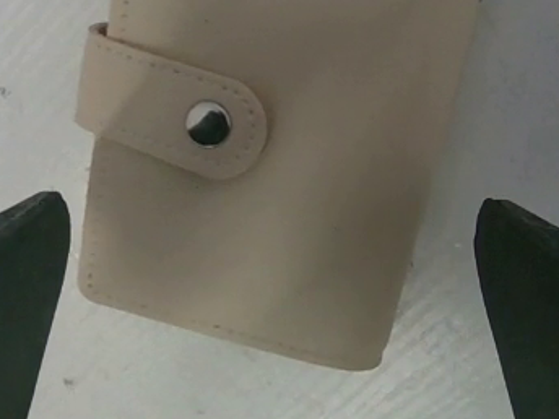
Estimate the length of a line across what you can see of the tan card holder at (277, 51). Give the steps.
Physical span ≈ 7.6 cm
Edges: (85, 62), (442, 144)
Apparent span = √((442 − 85)² + (144 − 62)²) = 366 px
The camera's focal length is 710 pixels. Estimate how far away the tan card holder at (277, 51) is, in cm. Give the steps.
Depth = focal length × physical span ÷ apparent span = 710 × 7.6 ÷ 366 = 14.7 cm
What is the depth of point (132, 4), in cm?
14.6
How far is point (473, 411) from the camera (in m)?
0.173
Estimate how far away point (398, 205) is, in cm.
15.0
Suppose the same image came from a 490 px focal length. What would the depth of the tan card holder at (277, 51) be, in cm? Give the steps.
Depth = focal length × physical span ÷ apparent span = 490 × 7.6 ÷ 366 = 10.2 cm
